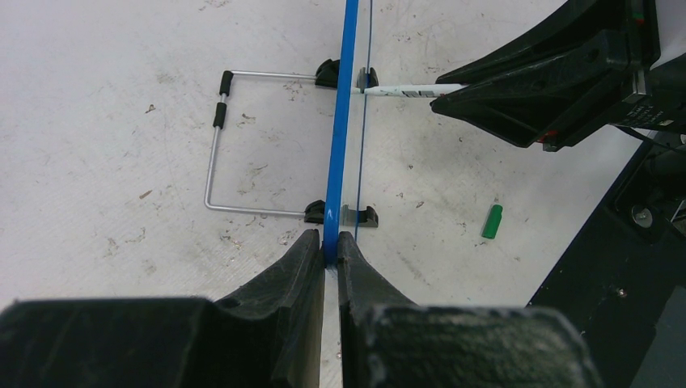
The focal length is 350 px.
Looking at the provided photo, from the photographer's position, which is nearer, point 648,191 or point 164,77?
point 164,77

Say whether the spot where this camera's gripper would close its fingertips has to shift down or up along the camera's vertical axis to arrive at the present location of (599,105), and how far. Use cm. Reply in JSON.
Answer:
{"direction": "up", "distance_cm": 7.4}

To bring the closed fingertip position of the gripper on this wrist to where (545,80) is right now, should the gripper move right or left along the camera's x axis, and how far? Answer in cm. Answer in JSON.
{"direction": "right", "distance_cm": 13.3}

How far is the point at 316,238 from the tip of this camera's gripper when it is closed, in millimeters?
20

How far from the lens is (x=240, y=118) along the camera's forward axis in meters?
0.373

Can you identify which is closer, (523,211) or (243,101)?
(243,101)

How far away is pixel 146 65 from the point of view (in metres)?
0.371

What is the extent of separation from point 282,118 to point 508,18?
37.0cm

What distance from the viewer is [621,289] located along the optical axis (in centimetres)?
39.9

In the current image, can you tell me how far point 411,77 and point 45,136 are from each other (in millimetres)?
394

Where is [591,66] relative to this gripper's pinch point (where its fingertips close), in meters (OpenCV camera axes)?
(0.143, -0.089, 0.040)

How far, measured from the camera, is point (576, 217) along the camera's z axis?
1.377 ft

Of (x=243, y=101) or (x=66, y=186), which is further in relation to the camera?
(x=243, y=101)

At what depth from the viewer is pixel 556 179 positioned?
431 mm

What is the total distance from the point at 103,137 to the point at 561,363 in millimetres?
405

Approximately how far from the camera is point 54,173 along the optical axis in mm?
321

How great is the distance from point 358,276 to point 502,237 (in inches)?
13.73

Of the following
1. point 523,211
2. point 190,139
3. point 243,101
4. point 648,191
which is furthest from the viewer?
point 648,191

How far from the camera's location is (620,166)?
0.458m

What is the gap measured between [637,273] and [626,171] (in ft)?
0.441

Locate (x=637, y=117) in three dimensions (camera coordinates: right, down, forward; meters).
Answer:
(0.188, -0.051, 0.219)

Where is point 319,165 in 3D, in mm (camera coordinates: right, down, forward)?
(-23, -35, 375)

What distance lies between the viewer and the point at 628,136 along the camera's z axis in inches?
18.75

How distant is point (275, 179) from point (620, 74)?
28.3cm

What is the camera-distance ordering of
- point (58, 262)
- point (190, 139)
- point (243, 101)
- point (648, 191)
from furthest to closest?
point (648, 191) → point (243, 101) → point (190, 139) → point (58, 262)

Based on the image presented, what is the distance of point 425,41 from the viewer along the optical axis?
0.456m

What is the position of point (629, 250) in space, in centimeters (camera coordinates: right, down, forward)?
(34.8, 6.3, 41.7)
